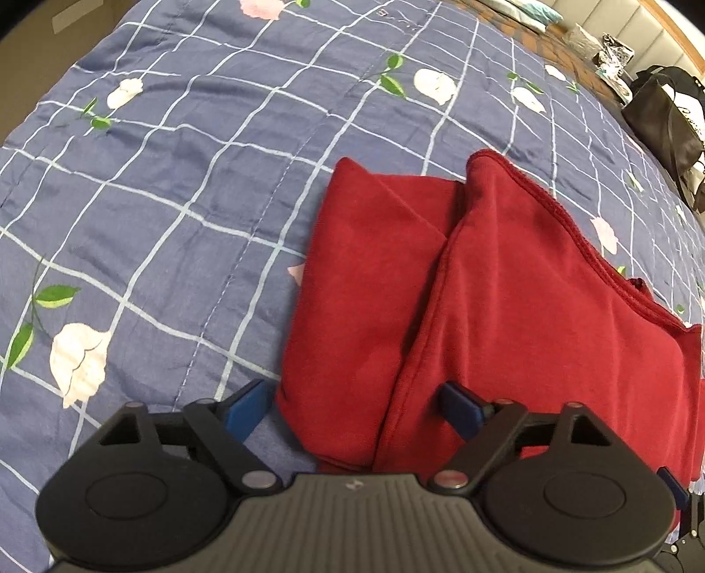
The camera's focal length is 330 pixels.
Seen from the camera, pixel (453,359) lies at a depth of 0.146 m.
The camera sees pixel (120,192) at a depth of 0.165 m.
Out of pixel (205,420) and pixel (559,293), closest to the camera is pixel (205,420).
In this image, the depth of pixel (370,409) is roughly 0.139 m.
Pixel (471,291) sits 0.162 m from the camera.
